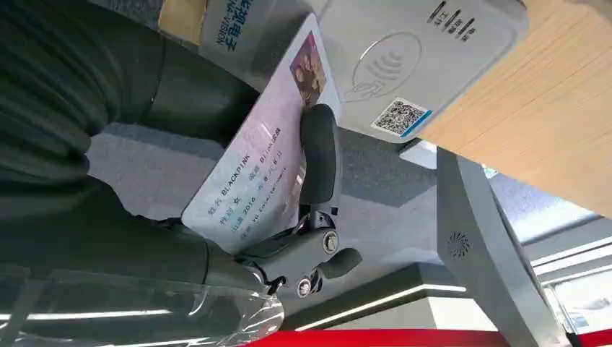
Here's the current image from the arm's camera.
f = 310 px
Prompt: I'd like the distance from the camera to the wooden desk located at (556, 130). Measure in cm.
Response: Approximately 23.6 centimeters

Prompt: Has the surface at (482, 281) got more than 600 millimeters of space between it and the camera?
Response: Yes

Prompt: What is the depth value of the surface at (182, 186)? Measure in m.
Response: Approximately 1.609 meters

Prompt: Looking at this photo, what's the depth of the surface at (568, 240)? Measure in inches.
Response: Approximately 104.7 inches

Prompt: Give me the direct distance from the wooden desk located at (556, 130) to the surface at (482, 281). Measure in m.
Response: Approximately 1.009 meters

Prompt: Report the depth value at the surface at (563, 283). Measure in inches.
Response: Approximately 115.6 inches

